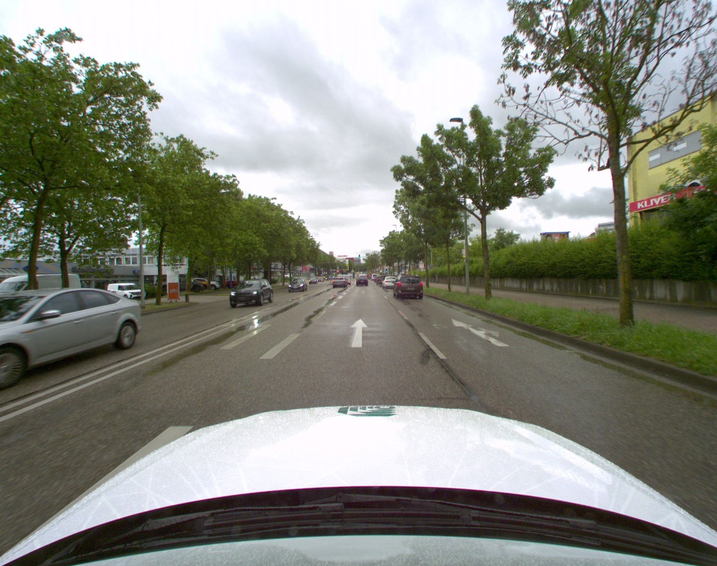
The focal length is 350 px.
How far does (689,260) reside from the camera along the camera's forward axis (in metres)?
11.9

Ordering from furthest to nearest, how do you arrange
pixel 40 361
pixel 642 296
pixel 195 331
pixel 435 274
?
1. pixel 435 274
2. pixel 642 296
3. pixel 195 331
4. pixel 40 361

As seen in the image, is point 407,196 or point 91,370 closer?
point 91,370

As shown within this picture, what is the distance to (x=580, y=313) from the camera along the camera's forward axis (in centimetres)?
943

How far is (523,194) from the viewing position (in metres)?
18.5

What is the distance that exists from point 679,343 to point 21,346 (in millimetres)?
10837

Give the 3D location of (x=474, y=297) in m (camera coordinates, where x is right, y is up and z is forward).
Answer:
(5.79, -0.73, 17.42)

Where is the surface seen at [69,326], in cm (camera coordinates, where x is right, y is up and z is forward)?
(-531, -79, 651)

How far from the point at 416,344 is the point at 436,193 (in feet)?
33.6

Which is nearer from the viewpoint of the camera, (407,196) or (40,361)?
(40,361)

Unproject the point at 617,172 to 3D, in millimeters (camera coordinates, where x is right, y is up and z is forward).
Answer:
(5505, 2331, 7324)

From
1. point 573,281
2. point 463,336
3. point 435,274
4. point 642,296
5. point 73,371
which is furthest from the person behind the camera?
point 435,274

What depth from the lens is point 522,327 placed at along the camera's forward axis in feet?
34.1

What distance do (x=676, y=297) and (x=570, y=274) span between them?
643 cm

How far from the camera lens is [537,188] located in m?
15.8

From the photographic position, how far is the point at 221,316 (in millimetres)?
14734

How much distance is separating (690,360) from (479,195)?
1138 cm

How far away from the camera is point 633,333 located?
6.79 m

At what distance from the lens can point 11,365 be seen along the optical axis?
221 inches

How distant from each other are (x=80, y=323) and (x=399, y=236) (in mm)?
44700

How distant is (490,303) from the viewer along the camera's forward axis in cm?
1460

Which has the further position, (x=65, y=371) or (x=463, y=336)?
(x=463, y=336)

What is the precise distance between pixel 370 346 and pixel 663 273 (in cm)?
1238
